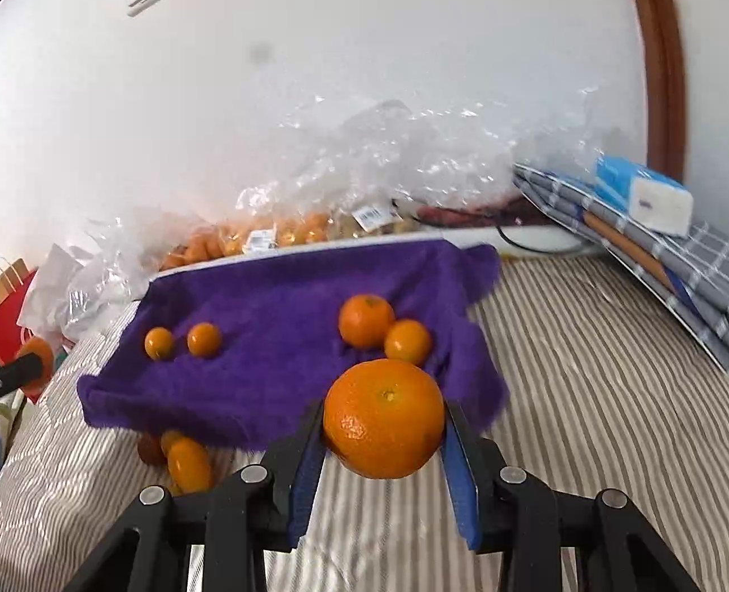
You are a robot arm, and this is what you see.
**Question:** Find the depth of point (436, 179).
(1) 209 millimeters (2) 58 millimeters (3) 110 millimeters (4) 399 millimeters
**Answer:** (4)

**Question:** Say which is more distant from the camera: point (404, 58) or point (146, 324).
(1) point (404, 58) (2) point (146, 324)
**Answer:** (1)

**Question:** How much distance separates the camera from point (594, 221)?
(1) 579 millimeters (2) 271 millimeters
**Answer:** (2)

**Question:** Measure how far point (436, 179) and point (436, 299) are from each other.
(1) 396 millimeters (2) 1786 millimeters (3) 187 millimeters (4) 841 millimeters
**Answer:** (3)

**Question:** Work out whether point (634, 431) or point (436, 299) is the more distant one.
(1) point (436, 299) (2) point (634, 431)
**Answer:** (1)

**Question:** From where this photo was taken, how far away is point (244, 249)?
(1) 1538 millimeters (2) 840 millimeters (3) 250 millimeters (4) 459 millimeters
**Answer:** (4)

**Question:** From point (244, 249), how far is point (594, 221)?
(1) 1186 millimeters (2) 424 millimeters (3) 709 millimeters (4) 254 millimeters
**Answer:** (2)

